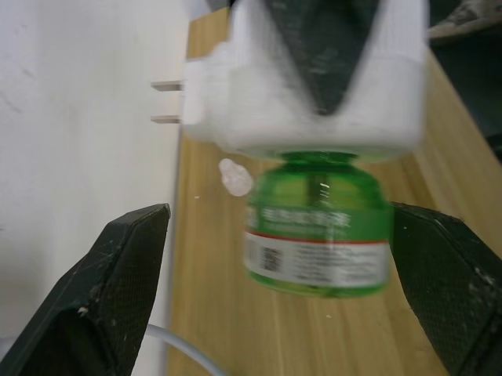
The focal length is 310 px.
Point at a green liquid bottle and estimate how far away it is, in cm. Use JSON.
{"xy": [318, 236], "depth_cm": 7.6}
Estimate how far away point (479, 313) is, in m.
0.061
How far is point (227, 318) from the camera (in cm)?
25.2
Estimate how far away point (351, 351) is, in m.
0.214
